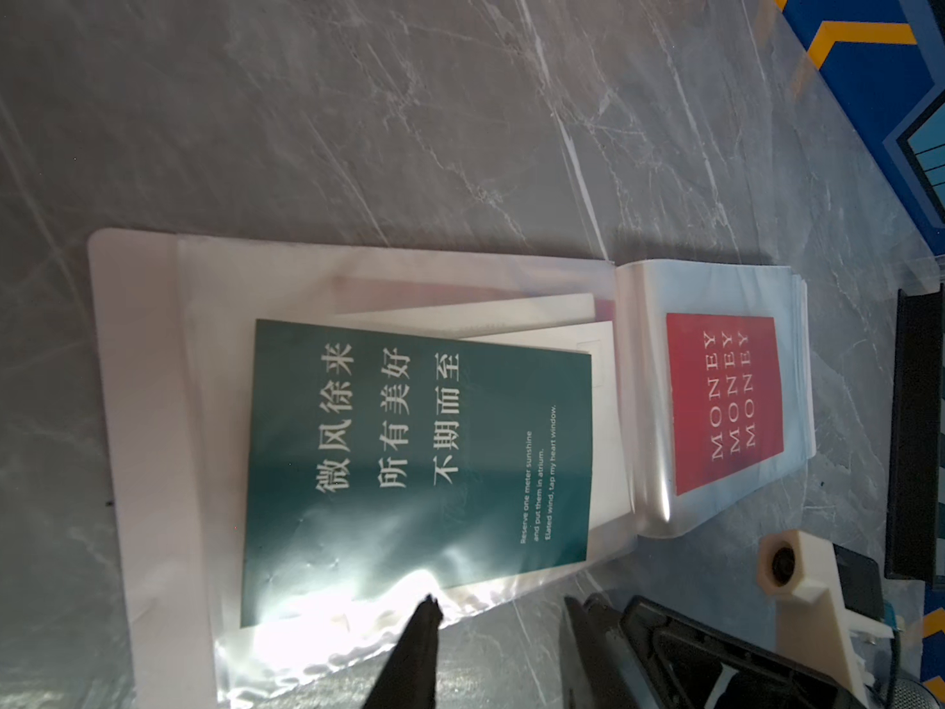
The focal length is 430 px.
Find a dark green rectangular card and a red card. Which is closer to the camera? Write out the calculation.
Dark green rectangular card: pixel (423, 444), depth ≈ 16.3 cm
Red card: pixel (722, 348), depth ≈ 27.1 cm
Comparison: 16.3 < 27.1
Closer: dark green rectangular card
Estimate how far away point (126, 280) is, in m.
0.129
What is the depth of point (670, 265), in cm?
23.7
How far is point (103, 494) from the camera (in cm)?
12.5
